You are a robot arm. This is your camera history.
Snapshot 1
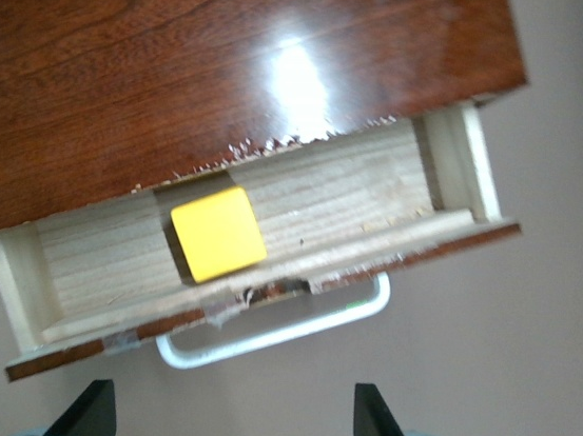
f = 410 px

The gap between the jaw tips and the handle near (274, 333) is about 12.0 centimeters.
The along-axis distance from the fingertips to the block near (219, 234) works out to 10.1 centimeters.
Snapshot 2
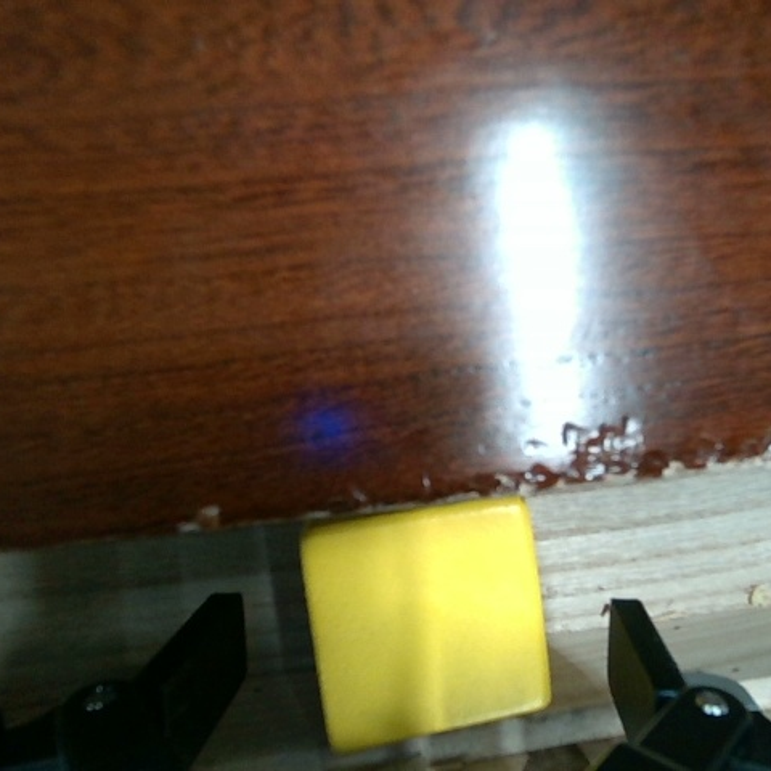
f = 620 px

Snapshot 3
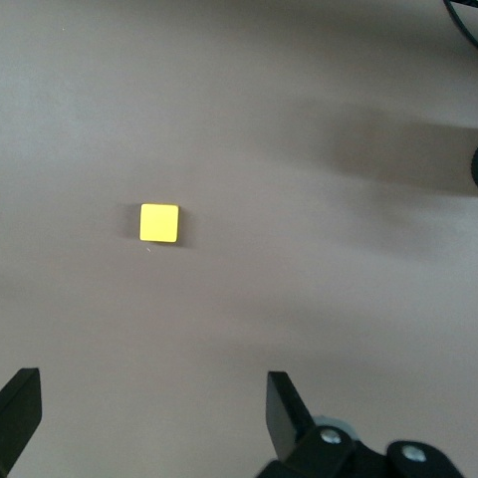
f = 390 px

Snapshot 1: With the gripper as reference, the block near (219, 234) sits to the left.
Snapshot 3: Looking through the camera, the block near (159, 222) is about 50.9 centimeters away.
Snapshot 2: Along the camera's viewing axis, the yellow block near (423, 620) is 13.1 centimeters out.
